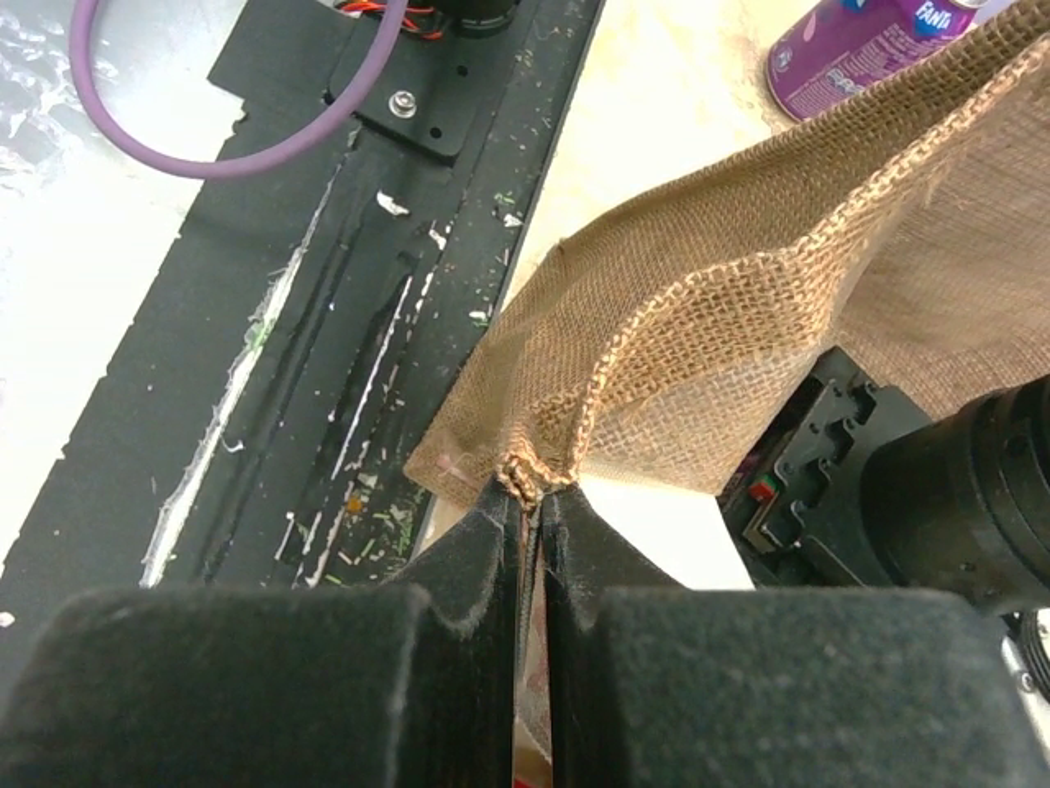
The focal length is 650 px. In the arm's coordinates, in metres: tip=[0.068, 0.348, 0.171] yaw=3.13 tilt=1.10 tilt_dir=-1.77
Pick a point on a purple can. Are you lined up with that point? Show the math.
Purple can: at (847, 45)
Going straight down, the gripper lands at: (407, 493)
Offset right in the image ~ 0.231 m
Offset up in the image ~ 0.256 m
Image right, in the arm's axes = (cos(yaw), sin(yaw)) = (cos(3.13), sin(3.13)) = (-1.000, 0.012)
Image up, in the arm's axes = (-sin(yaw), cos(yaw)) = (-0.012, -1.000)
Move = offset right * image right + offset up * image up = 0.231 * (-1.000, 0.012) + 0.256 * (-0.012, -1.000) = (-0.234, -0.253) m
New position = tip + move = (0.068, 0.348) + (-0.234, -0.253) = (-0.166, 0.095) m
Distance to move = sqrt((-0.234)**2 + (-0.253)**2) = 0.345 m
Lined up (within 0.02 m)? 0.345 >= 0.02, so no
